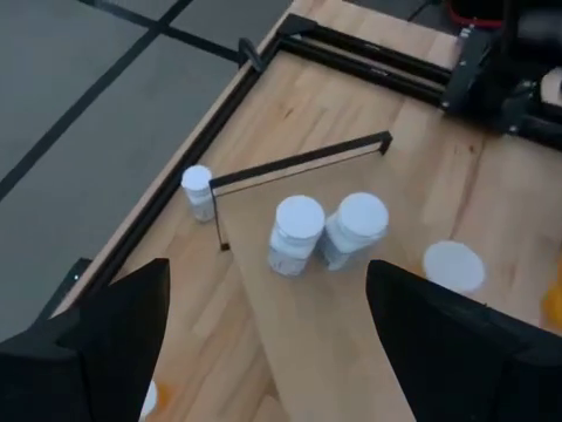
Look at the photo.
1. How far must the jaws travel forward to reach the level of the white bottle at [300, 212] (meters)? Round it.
0.19 meters
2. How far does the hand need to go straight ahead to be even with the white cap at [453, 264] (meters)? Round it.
0.17 meters
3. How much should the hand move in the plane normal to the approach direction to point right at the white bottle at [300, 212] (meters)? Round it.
right 0.04 meters; down 0.05 meters
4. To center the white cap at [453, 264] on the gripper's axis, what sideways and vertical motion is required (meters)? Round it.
right 0.16 meters; down 0.08 meters
